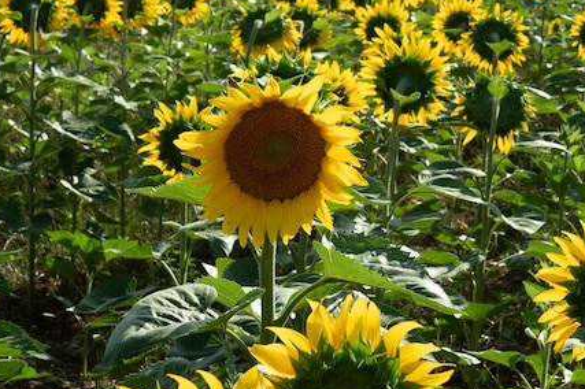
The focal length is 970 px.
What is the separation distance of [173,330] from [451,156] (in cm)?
314

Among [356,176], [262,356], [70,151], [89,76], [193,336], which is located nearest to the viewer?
[262,356]

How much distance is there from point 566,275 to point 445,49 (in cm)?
260

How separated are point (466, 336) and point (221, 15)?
3.01 metres

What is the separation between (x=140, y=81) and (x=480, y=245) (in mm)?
1960

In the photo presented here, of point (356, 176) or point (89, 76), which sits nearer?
point (356, 176)

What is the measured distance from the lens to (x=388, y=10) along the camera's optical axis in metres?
3.97

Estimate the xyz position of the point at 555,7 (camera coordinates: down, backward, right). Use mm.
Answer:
(-1349, -6994, 1898)

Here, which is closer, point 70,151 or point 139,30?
point 70,151

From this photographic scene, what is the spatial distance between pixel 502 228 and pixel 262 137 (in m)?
2.62

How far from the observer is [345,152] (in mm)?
1468

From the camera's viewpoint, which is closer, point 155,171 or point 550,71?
point 155,171

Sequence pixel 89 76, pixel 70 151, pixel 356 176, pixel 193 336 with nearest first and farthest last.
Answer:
1. pixel 356 176
2. pixel 193 336
3. pixel 70 151
4. pixel 89 76

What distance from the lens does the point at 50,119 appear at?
3626mm

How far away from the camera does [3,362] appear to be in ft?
6.41

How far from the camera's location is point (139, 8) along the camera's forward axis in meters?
4.52

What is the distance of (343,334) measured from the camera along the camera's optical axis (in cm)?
114

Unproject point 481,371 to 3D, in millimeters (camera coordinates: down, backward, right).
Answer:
(539, -2977, 574)

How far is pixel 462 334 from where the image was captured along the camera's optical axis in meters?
3.34

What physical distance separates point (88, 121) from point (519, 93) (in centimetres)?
163

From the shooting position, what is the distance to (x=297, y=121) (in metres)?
1.44

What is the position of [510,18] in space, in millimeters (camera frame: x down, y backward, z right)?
(-700, -3855, 866)

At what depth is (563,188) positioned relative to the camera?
3063mm
